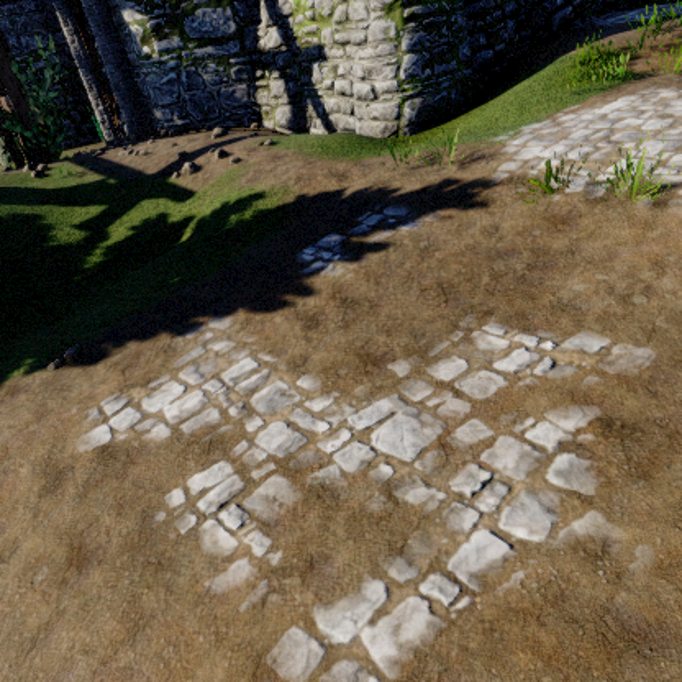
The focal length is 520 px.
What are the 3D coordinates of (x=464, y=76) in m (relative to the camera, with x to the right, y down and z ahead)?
(2.34, -5.13, 10.40)

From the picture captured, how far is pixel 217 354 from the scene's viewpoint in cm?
527

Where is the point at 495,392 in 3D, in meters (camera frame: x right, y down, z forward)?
(1.16, 0.40, 4.16)

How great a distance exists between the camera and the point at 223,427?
437 centimetres

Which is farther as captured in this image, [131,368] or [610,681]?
[131,368]

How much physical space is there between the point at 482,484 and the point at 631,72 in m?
8.94

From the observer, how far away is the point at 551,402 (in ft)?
13.0

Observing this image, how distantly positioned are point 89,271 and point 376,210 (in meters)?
4.99

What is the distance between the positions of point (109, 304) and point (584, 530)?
6.35m

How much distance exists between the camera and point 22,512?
400cm

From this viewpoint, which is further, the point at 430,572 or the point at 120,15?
the point at 120,15

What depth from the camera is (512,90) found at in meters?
10.2

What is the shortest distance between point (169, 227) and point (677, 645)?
8773 millimetres

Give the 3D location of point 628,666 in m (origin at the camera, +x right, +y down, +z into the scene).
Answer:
(1.24, 1.42, 2.43)

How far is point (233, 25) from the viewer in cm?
1310

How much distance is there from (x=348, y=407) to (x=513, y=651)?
2102 millimetres

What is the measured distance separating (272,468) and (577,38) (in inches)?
450

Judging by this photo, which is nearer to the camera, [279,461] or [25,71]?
[279,461]

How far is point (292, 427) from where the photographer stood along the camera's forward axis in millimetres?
4215

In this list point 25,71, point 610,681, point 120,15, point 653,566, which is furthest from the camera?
point 25,71

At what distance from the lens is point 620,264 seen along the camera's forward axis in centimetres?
513

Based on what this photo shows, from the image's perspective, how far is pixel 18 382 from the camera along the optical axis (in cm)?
556

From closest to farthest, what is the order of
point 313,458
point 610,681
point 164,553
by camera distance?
point 610,681 → point 164,553 → point 313,458
